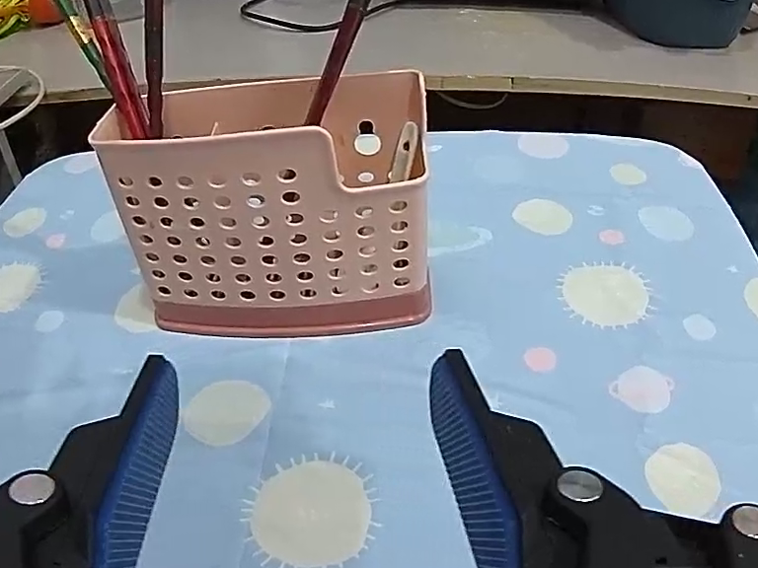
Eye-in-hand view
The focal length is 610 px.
If the pink utensil basket @ (264,226) were pushed a little toward the left edge of the frame, would it get farther from the centre? Answer: yes
If the camera panned left, would the pink utensil basket @ (264,226)'s distance from the centre of the view grow? Answer: no
